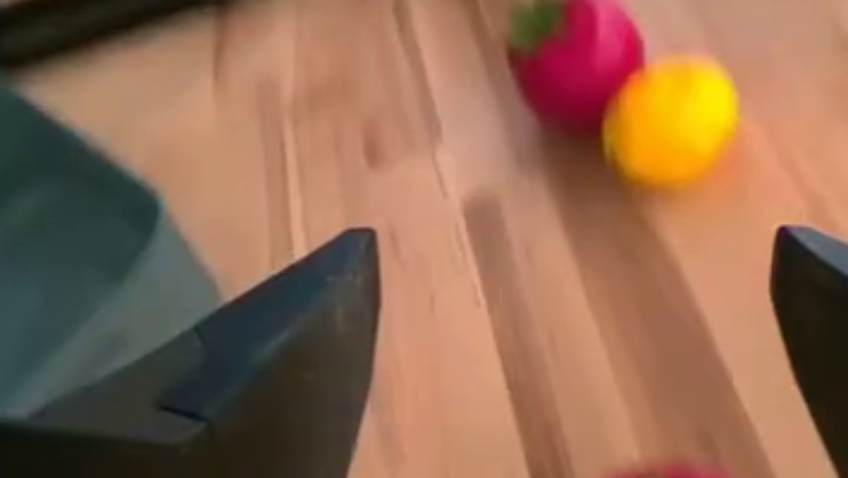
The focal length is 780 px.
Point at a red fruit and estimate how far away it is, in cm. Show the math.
Location: (574, 56)
Endpoints: (512, 14), (619, 86)
Span in pixels = √((619 − 512)² + (86 − 14)²) = 129 px
Actual span ≈ 6.4 cm
Distance from the camera = focal length × actual span ÷ span in pixels = 780 × 6.4 ÷ 129 = 38.7 cm
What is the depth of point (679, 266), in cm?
34.1
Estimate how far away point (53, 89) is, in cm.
51.1
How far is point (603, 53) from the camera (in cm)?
35.8
